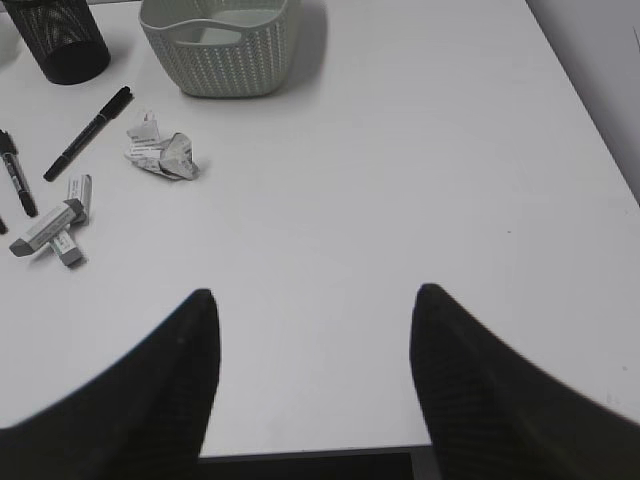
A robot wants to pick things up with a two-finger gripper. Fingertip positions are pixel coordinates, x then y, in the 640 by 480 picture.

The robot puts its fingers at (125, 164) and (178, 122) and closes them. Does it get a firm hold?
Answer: Yes

